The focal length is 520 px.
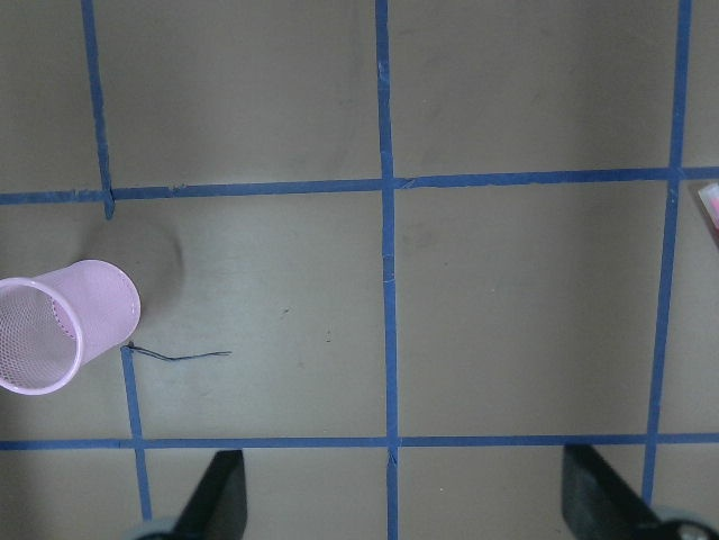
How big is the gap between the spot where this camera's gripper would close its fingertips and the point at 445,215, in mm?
312

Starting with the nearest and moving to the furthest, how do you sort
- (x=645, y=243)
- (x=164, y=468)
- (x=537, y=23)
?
(x=537, y=23) → (x=645, y=243) → (x=164, y=468)

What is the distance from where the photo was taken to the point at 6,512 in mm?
530

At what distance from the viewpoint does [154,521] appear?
0.52 m

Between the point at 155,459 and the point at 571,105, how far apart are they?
1.631ft

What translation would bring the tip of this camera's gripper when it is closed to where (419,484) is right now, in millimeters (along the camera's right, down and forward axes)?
(43, 147, 339)

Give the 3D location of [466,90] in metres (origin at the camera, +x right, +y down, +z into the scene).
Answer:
(0.086, -0.147, 0.428)

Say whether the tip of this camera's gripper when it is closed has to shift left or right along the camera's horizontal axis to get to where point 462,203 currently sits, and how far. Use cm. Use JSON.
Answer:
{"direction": "right", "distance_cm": 7.4}

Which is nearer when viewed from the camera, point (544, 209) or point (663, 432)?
point (544, 209)

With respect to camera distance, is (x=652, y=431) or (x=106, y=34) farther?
(x=652, y=431)

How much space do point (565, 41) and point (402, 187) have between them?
173 millimetres

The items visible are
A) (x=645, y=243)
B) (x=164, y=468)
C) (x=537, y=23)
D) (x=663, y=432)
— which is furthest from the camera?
(x=164, y=468)

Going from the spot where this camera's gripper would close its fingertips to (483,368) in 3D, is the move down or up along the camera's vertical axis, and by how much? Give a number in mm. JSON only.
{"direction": "down", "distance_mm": 31}

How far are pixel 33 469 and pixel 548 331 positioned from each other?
518mm

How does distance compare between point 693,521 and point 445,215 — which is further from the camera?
point 693,521

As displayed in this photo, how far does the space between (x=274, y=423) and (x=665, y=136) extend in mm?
423

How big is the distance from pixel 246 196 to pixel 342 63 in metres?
0.14

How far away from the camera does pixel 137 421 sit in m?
0.50

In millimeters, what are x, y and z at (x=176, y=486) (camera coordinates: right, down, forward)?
(-182, 213, 514)

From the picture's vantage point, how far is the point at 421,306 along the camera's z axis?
0.47 m

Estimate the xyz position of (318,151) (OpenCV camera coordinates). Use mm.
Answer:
(-37, -101, 443)

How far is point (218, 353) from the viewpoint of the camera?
0.48 meters

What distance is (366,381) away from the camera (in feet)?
1.58

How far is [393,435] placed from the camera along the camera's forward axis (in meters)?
0.49

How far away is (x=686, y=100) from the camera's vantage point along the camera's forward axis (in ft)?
1.38

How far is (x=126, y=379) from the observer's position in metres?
0.49

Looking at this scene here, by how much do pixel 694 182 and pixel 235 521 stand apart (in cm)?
45.1
